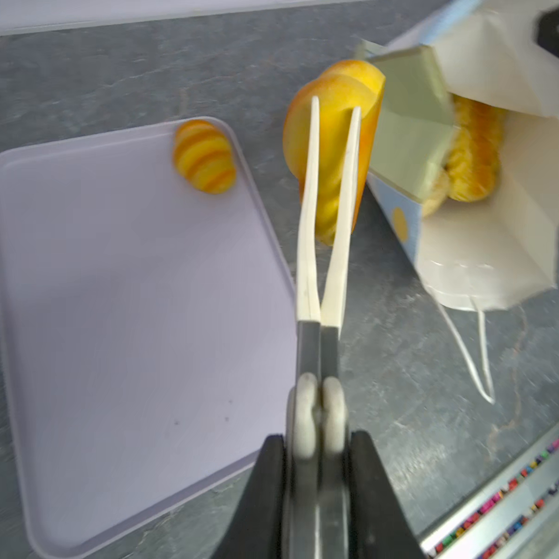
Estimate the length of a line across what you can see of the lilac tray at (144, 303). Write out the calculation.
Actual size ≈ 38.6 cm
Edges: (118, 131), (174, 506)
Size in the image = √((174 - 118)² + (506 - 131)²) = 379 px
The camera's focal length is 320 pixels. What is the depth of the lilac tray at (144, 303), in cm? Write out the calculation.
Distance from the camera = focal length · actual size / size in the image = 320 · 38.6 / 379 = 32.6 cm
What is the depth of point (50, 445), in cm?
27.3
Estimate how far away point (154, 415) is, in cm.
29.5
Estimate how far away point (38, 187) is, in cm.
34.5
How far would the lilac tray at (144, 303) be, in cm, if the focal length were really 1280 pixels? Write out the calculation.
Distance from the camera = focal length · actual size / size in the image = 1280 · 38.6 / 379 = 130.4 cm
